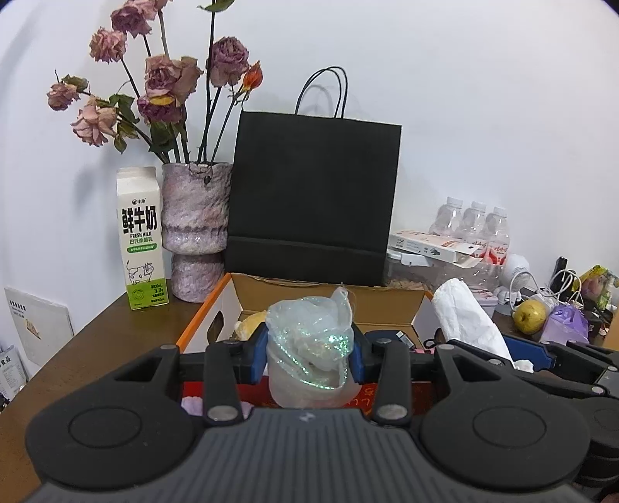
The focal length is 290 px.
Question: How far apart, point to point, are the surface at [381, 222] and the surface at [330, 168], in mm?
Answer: 113 mm

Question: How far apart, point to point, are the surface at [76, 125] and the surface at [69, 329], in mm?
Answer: 698 mm

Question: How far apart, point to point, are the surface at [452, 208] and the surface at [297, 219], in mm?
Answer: 313 mm

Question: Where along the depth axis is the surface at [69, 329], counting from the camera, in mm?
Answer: 647 mm

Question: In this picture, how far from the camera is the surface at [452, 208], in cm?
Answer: 51.5 cm

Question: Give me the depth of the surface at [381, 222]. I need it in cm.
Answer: 43.4 cm

